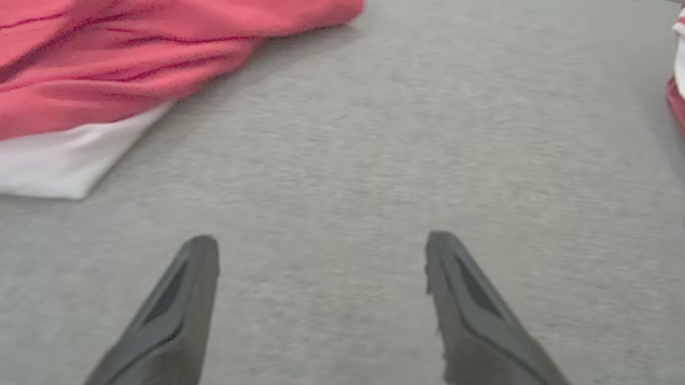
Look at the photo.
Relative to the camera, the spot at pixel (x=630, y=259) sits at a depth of 7.2 inches.
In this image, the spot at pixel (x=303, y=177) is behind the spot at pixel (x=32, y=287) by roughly 1.6 inches.
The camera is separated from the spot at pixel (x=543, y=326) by 6.4 inches.
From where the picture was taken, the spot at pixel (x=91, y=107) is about 6.5 inches away.
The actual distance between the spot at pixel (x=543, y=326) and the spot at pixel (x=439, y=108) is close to 4.0 inches.
